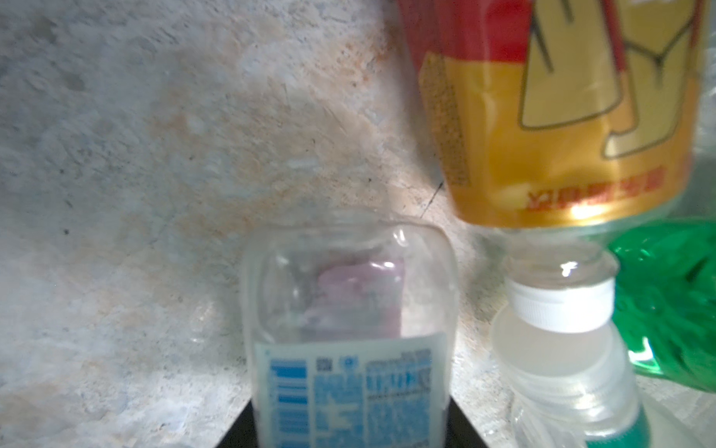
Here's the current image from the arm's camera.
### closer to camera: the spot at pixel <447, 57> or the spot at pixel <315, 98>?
The spot at pixel <447, 57>

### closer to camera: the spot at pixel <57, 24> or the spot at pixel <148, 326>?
The spot at pixel <57, 24>

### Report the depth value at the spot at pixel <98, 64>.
7.8cm

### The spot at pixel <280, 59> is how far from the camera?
8.9cm

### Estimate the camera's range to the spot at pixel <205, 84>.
8.5cm

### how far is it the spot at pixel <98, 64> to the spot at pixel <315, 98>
6.6cm

